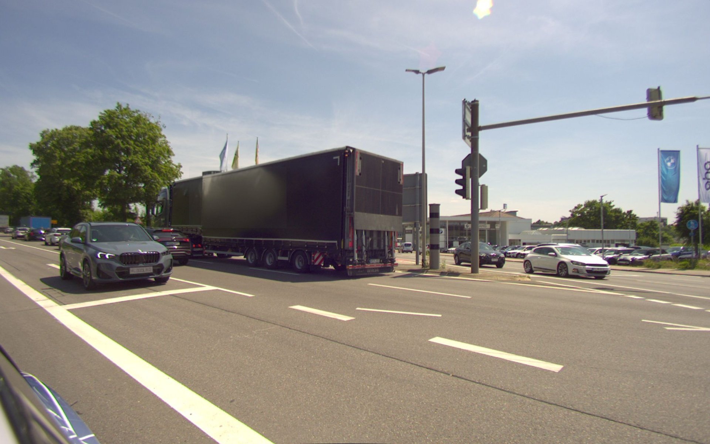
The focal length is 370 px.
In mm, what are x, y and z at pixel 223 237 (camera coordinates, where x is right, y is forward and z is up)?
(-5471, 16094, -717)

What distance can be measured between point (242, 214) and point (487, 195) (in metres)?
9.67

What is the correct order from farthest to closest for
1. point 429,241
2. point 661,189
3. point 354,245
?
point 661,189
point 429,241
point 354,245

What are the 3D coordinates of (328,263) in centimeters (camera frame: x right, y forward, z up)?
(-67, 1192, -134)

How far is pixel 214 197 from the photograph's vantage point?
56.1 ft

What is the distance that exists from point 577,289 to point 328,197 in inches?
297

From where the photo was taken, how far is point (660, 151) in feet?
83.7

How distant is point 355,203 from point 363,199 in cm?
30

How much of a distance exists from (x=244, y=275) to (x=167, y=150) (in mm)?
45359

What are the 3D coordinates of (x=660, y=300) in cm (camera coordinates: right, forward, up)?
(675, 801, -170)

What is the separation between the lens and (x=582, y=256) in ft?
50.5

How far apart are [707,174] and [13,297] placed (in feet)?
116

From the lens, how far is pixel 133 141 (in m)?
49.9

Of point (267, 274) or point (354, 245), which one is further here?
point (267, 274)

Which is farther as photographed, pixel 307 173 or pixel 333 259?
pixel 307 173

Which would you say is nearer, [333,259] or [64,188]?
[333,259]

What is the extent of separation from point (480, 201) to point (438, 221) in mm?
1737

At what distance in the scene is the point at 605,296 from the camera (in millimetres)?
8527

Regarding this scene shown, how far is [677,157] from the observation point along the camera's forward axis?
25.5m

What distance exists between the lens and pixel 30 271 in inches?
497

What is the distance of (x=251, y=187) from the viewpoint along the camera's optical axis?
586 inches

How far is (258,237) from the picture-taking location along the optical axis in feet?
48.9

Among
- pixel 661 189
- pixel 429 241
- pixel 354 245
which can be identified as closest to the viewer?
pixel 354 245
